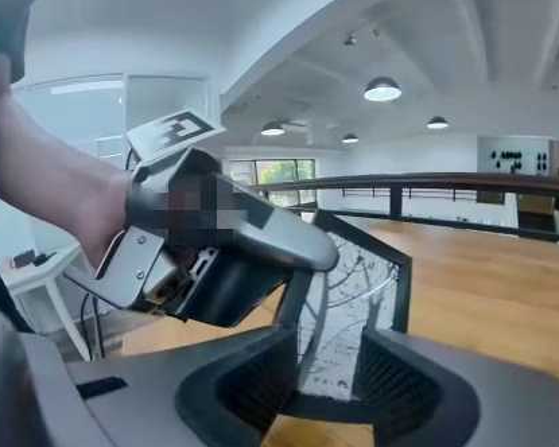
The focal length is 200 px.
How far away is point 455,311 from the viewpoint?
0.243 meters

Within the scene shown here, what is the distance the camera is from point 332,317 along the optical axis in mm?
126

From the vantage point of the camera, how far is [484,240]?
1.502 feet

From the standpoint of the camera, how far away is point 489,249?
0.394 meters

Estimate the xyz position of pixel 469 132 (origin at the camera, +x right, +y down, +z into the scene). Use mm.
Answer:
(4763, -2488, 3563)

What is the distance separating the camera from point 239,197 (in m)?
0.132

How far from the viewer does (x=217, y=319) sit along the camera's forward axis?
0.154 metres

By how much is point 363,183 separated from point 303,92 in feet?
13.764

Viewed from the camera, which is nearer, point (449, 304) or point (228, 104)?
point (449, 304)

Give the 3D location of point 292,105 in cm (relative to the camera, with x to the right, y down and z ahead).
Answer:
(23.4, -293.6, 470.8)

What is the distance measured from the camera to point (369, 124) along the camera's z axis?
520.4cm

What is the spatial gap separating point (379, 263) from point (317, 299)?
0.069m

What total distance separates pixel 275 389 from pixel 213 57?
3051 mm

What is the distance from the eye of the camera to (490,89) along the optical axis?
8.152 feet

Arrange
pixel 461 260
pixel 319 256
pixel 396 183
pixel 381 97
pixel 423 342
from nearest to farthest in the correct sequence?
1. pixel 423 342
2. pixel 319 256
3. pixel 461 260
4. pixel 396 183
5. pixel 381 97

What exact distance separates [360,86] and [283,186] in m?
3.913

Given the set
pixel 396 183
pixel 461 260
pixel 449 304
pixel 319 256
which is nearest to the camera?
pixel 319 256

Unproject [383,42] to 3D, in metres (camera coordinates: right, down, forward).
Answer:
(1.535, -3.087, 2.437)

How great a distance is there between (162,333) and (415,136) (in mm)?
6495

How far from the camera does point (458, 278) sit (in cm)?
32.5

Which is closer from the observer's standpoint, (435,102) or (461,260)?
(461,260)

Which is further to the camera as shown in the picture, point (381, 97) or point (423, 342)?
point (381, 97)

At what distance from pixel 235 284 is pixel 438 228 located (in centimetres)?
82.1
